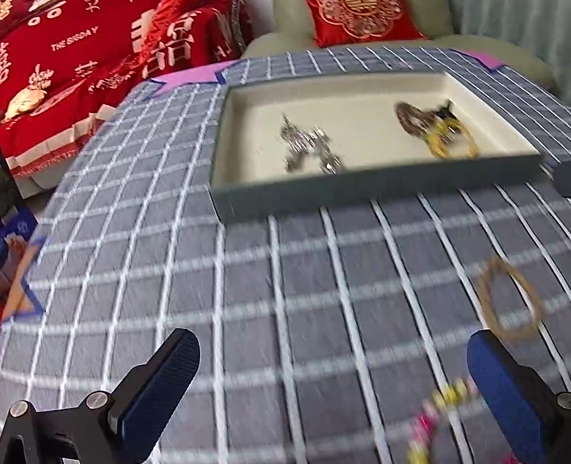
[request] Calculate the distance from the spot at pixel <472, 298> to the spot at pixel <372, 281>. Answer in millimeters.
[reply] 65 mm
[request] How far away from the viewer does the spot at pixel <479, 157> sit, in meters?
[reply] 0.215 m
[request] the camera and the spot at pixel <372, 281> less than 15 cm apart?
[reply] No
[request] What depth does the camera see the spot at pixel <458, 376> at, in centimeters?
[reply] 14.2 cm
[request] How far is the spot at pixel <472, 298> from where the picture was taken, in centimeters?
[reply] 17.3 cm
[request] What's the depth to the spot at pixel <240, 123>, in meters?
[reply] 0.353 m
